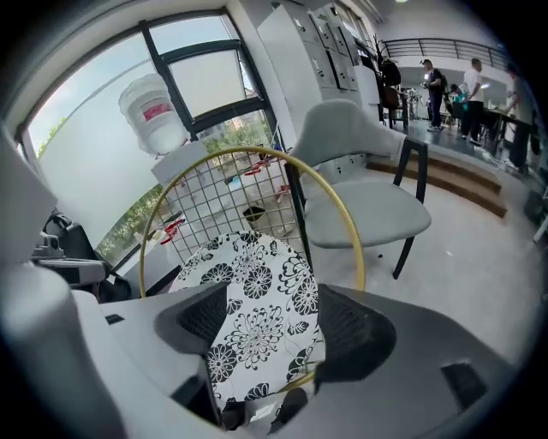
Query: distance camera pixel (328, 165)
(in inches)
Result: 46.2
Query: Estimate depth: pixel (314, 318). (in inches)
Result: 7.6
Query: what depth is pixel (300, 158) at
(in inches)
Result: 19.6
